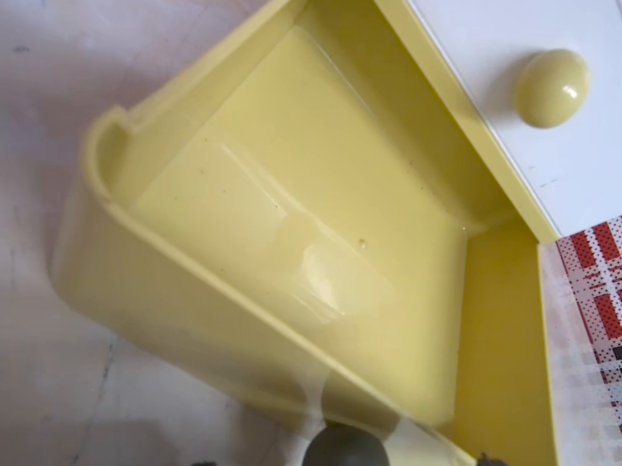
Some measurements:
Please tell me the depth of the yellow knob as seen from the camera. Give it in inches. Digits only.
5.5

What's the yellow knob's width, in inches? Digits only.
1.1

